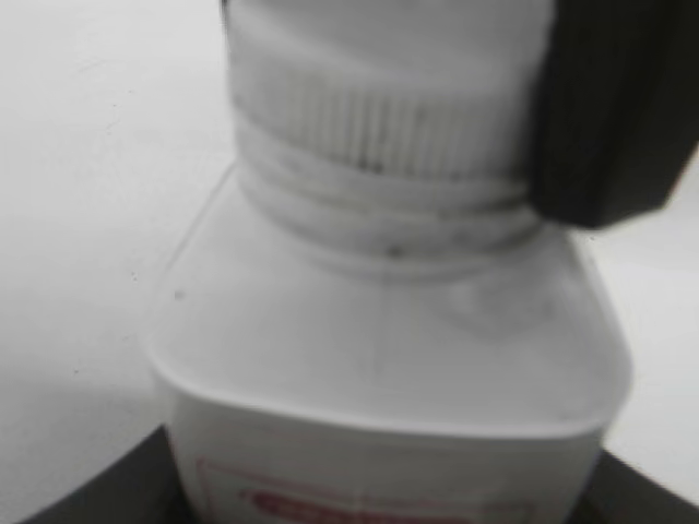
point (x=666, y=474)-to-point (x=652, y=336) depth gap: 3.8cm
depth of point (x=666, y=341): 18.3cm
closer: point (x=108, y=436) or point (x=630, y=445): Point (x=108, y=436)
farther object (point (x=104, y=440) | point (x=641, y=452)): Point (x=641, y=452)
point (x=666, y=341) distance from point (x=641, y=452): 4.9cm
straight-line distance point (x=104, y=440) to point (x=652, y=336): 17.1cm
